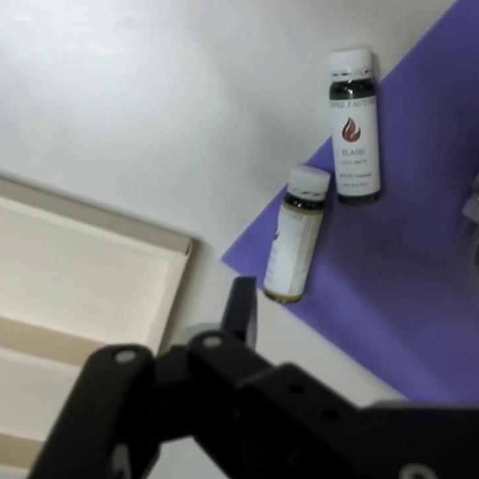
[request] wondering how long the bottle at column 351, row 62 is
1) 14.7 cm 2) 8.4 cm 3) 25.9 cm 4) 4.7 cm
[reply] 2
[request] How wide is the bottle at column 351, row 62 where the fingers would close on it?
1) 2.4 cm 2) 1.3 cm
[reply] 1
